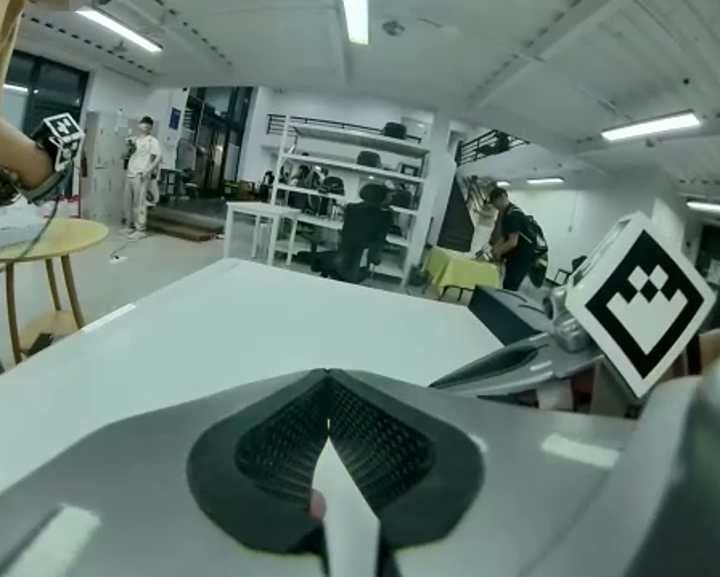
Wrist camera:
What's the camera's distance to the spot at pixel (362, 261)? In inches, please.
79.1 in
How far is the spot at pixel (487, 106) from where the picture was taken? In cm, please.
294.7 cm
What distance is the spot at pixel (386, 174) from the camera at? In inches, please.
112.0 in
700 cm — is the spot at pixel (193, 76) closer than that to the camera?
yes
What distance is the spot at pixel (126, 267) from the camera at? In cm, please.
183.3 cm
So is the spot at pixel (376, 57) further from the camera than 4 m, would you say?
no
